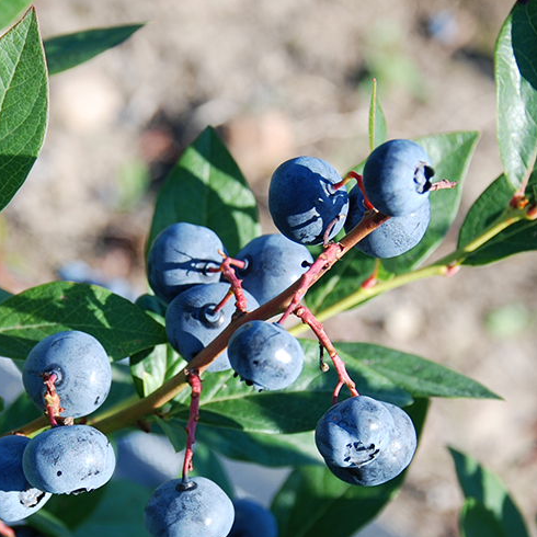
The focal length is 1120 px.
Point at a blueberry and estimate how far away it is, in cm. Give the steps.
Pixel: (390, 229)
Edges: (344, 224), (425, 231)
Apparent size = √((425 − 344)² + (231 − 224)²) = 81 px
Physical size ≈ 1.3 cm
Depth = focal length × physical size / apparent size = 1120 × 1.3 / 81 = 18.0 cm
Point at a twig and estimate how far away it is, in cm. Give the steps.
Pixel: (328, 349)
Edges: (301, 304), (353, 396)
Apparent size = √((353 − 301)² + (396 − 304)²) = 106 px
Physical size ≈ 1.6 cm
Depth = focal length × physical size / apparent size = 1120 × 1.6 / 106 = 16.9 cm
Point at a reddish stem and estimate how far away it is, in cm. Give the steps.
Pixel: (192, 420)
Edges: (186, 481), (196, 369)
Apparent size = √((196 − 186)² + (481 − 369)²) = 112 px
Physical size ≈ 1.8 cm
Depth = focal length × physical size / apparent size = 1120 × 1.8 / 112 = 18.0 cm
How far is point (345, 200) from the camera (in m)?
0.183
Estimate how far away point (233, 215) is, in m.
0.223
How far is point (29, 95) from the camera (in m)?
0.189
